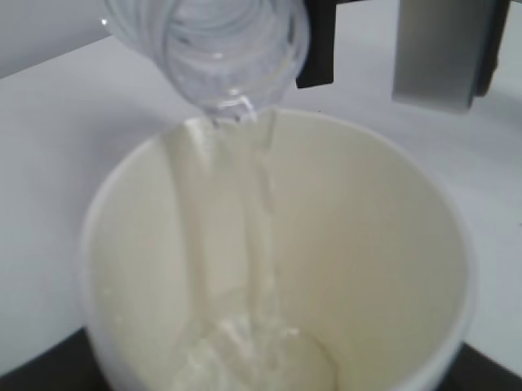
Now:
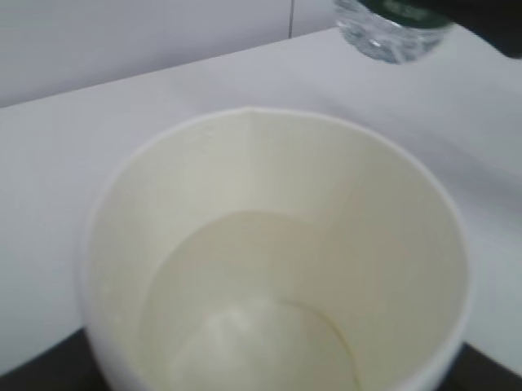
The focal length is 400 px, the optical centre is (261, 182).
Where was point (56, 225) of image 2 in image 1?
out of view
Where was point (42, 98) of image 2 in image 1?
out of view
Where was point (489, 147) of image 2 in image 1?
[342, 99]
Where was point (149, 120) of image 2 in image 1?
out of view
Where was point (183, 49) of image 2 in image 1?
[14, 53]
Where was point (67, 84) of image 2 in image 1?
out of view
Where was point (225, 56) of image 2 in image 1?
[66, 53]
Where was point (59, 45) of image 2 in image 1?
out of view
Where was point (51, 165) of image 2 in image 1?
out of view
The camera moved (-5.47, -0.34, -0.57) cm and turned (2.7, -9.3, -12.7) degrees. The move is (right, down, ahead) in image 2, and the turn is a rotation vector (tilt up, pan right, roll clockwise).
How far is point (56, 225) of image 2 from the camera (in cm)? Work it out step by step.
In image 1: out of view, so can't triangulate
Estimated depth ≈ 24.5 cm
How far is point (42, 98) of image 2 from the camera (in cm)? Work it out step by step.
In image 1: out of view, so can't triangulate
Estimated depth ≈ 35.8 cm
